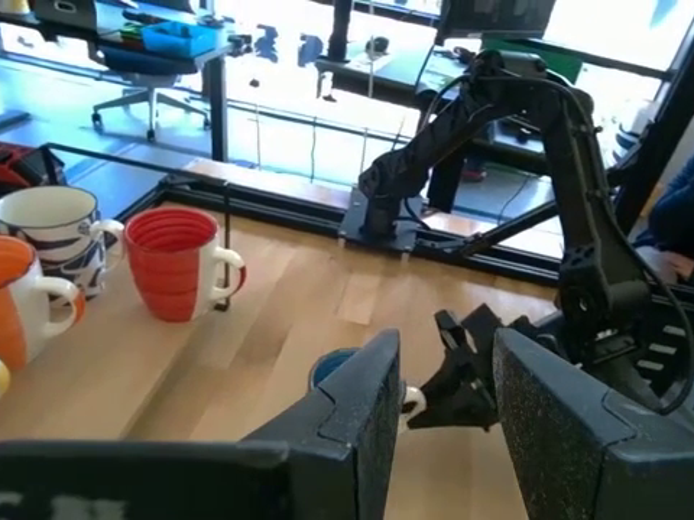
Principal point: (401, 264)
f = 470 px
> Compute the offset of the red mug from the fingertips (where they meet when closed) in the camera frame, x right, y down, z forward, in cm.
[-22.8, -2.9, 34.2]
> In cm, how far is the handle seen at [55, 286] from the fingertips along x, y and z, given camera axes x right, y down, z forward? Positive values mean it lies in that axis's positive direction from the fingertips.
[-31.1, 0.0, 29.3]
